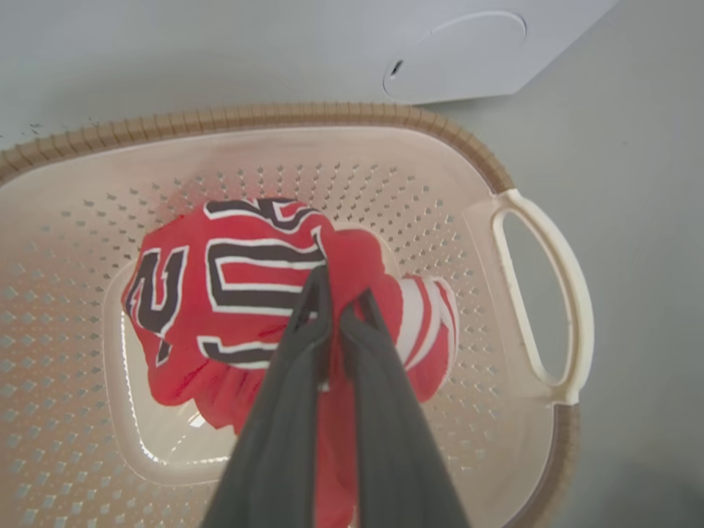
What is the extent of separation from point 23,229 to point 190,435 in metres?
0.20

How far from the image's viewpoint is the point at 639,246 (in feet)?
1.33

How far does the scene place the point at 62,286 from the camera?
8.39 inches

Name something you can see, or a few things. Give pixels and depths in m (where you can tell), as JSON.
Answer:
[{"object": "clothes", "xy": [229, 257]}, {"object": "basket", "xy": [229, 121], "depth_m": 0.189}]

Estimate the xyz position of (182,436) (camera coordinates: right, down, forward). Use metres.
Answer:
(-0.139, 0.142, 0.294)

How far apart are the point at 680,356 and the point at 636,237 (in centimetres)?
13.8

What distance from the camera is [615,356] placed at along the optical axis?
15.13 inches

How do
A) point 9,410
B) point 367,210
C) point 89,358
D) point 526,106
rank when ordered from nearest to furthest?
1. point 9,410
2. point 89,358
3. point 367,210
4. point 526,106

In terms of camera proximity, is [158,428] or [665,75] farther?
[665,75]

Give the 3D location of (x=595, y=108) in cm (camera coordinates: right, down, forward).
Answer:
(28.8, -18.5, 42.3)

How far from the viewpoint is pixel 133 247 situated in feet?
0.85

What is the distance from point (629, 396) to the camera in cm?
38.2

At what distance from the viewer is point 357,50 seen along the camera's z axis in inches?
9.92

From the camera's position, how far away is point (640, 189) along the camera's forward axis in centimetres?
41.7

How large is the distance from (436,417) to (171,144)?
0.888ft

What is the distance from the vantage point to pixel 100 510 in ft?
0.68

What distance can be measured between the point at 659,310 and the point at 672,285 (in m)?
0.04

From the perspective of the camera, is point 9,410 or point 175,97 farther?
point 175,97
